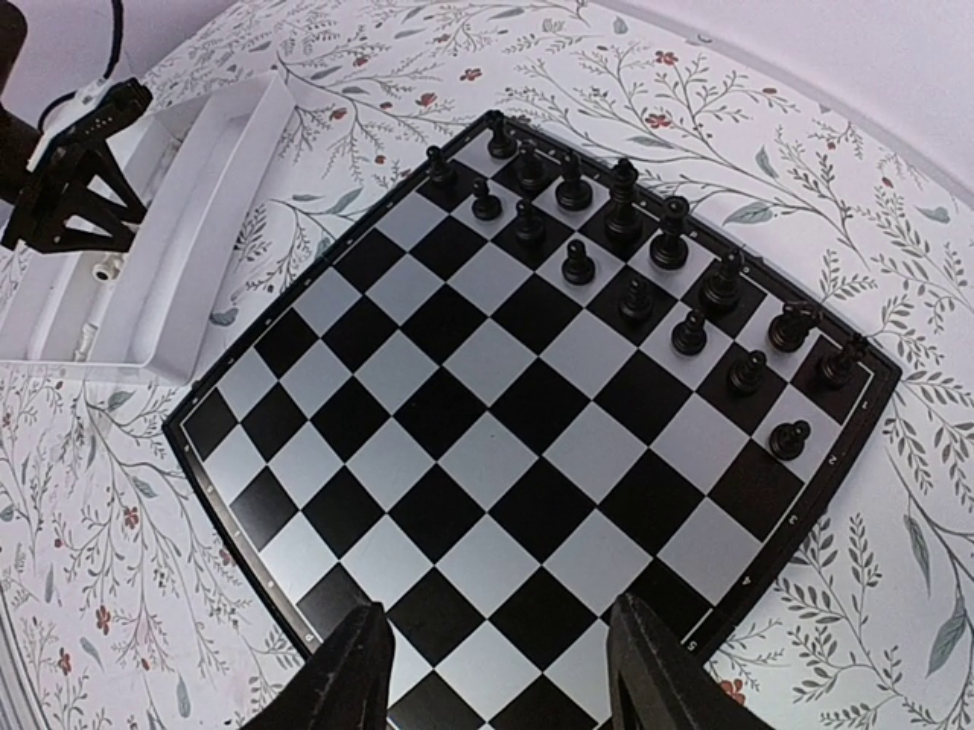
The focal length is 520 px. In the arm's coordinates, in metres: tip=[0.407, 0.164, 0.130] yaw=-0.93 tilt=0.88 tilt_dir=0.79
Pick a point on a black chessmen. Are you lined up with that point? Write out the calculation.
Black chessmen: at (667, 250)
Where the gripper would land if lowered straight down: (546, 603)
Offset right in the image: about 0.068 m
Offset up in the image: about 0.149 m
Image right, in the arm's axes = (cos(yaw), sin(yaw)) = (cos(-0.93), sin(-0.93)) = (0.598, -0.802)
Image up, in the arm's axes = (-sin(yaw), cos(yaw)) = (0.802, 0.598)
Move = offset right * image right + offset up * image up = 0.068 * (0.598, -0.802) + 0.149 * (0.802, 0.598) = (0.160, 0.035) m
Target = tip + move = (0.407, 0.164) + (0.160, 0.035) = (0.567, 0.199) m
Length of the move = sqrt(0.160^2 + 0.035^2) = 0.164 m
Lined up (within 0.02 m)? 0.164 >= 0.02, so no
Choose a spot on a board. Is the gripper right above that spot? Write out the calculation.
Board: at (445, 437)
Where the gripper would land if lowered straight down: (546, 603)
Offset right in the image: about -0.041 m
Offset up in the image: about 0.073 m
Image right, in the arm's axes = (cos(yaw), sin(yaw)) = (cos(-0.93), sin(-0.93)) = (0.598, -0.802)
Image up, in the arm's axes = (-sin(yaw), cos(yaw)) = (0.802, 0.598)
Move = offset right * image right + offset up * image up = -0.041 * (0.598, -0.802) + 0.073 * (0.802, 0.598) = (0.034, 0.077) m
Target = tip + move = (0.407, 0.164) + (0.034, 0.077) = (0.441, 0.241) m
Length of the move = sqrt(0.034^2 + 0.077^2) = 0.084 m
Lined up (within 0.02 m)? 0.084 >= 0.02, so no
